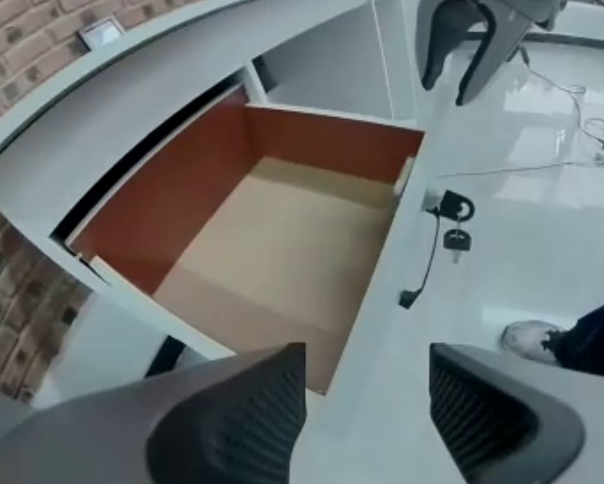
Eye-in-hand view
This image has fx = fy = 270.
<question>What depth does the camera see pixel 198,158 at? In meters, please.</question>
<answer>Pixel 198,158 sits about 0.346 m away.</answer>
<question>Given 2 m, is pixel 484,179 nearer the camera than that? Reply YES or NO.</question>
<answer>YES</answer>
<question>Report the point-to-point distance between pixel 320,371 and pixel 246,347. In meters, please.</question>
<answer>Roughly 0.082 m.</answer>
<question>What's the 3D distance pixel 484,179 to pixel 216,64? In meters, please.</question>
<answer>0.935 m</answer>
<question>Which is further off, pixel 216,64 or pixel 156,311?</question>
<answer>Looks like pixel 216,64.</answer>
